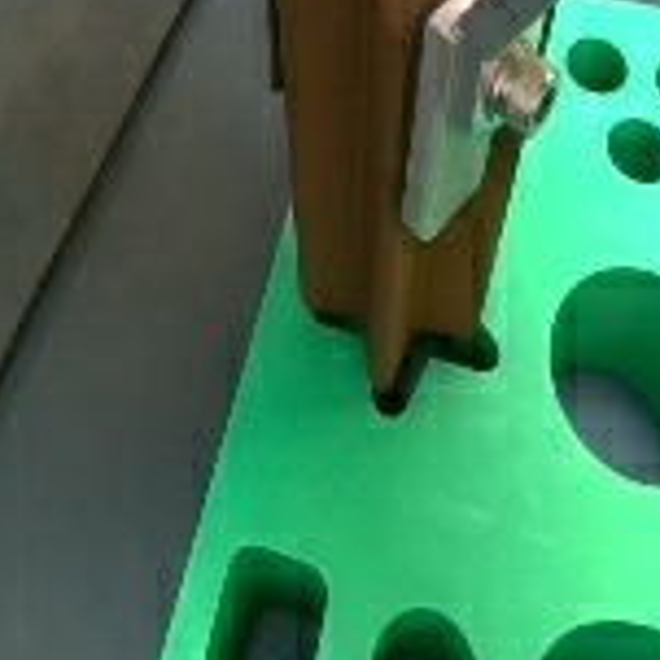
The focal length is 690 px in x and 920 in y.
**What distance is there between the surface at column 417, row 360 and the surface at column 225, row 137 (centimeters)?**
14.1

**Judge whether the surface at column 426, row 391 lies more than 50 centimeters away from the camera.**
no

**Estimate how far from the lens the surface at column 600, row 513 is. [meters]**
0.182

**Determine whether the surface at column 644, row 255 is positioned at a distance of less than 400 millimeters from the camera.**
yes

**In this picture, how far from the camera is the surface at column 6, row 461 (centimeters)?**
24.6

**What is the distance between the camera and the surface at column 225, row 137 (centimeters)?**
30.0

